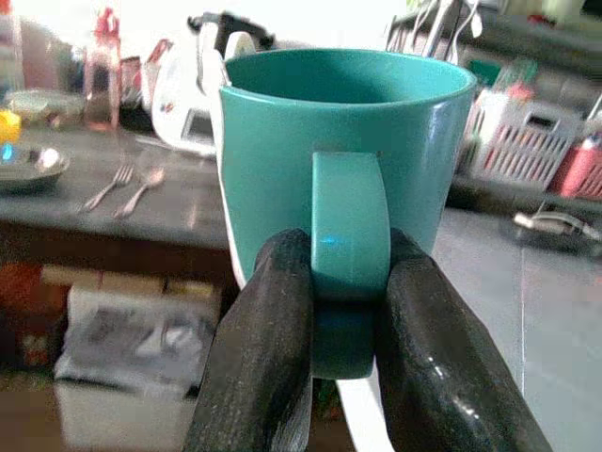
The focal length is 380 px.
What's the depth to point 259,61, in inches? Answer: 6.0 in
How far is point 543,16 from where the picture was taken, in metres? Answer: 0.845 m
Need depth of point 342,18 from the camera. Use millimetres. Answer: 1082 mm
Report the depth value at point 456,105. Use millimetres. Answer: 97 mm
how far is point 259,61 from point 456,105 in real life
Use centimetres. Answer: 8.6 cm
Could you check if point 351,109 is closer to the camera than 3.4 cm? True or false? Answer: False
